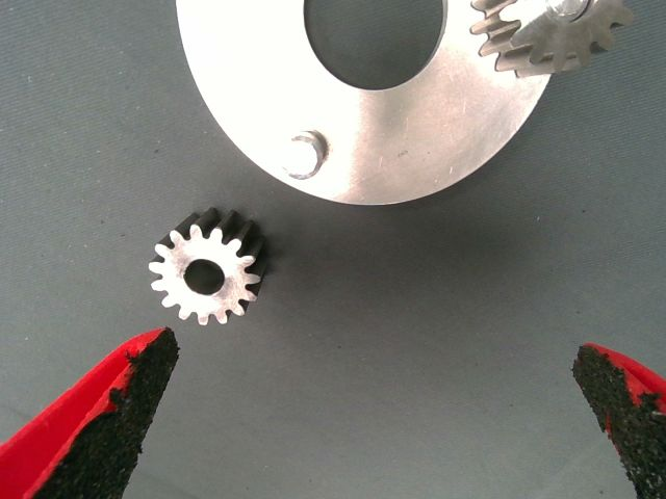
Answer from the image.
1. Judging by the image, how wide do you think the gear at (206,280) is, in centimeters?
3.9 cm
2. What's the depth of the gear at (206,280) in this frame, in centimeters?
15.1 cm
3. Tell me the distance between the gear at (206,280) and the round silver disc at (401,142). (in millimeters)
88 mm
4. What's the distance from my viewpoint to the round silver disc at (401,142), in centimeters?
14.9 cm
